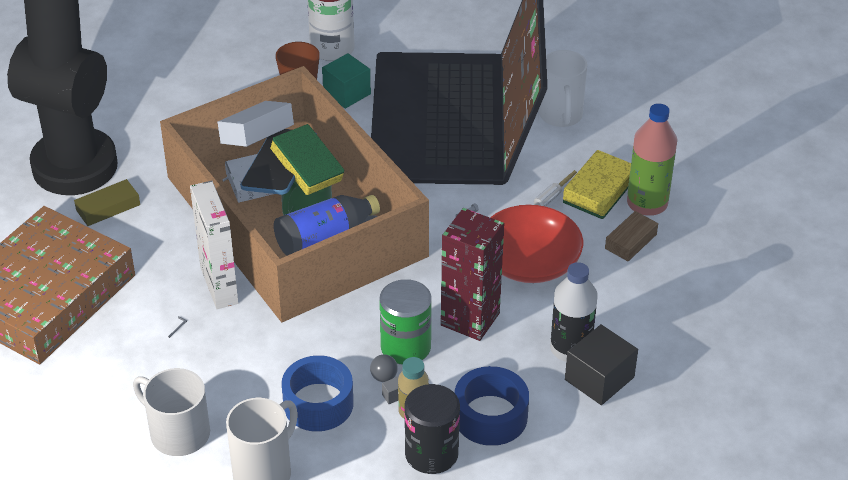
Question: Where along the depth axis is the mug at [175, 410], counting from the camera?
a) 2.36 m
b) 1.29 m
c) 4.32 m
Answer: a

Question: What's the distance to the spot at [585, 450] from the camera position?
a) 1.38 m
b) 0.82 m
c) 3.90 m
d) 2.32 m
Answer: d

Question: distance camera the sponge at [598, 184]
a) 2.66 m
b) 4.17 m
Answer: a

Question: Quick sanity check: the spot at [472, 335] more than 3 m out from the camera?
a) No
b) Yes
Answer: a

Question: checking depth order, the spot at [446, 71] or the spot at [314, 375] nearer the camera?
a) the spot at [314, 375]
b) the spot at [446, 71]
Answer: a

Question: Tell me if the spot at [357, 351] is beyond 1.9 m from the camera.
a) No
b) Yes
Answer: b

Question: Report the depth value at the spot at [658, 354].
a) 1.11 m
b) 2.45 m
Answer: b

